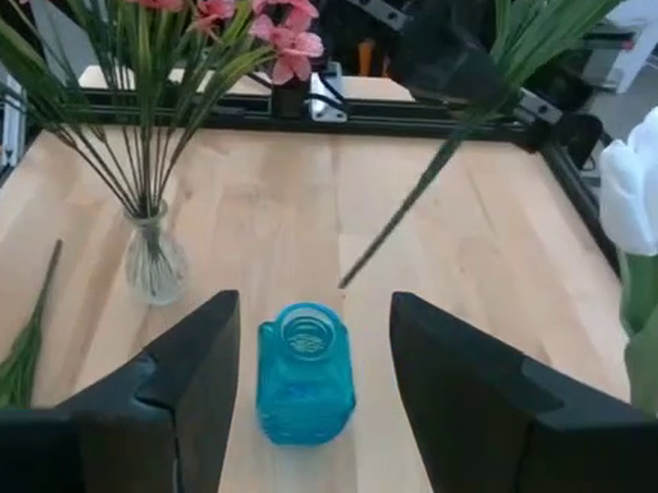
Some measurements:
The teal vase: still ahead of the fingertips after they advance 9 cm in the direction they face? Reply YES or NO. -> YES.
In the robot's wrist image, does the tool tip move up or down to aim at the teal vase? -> down
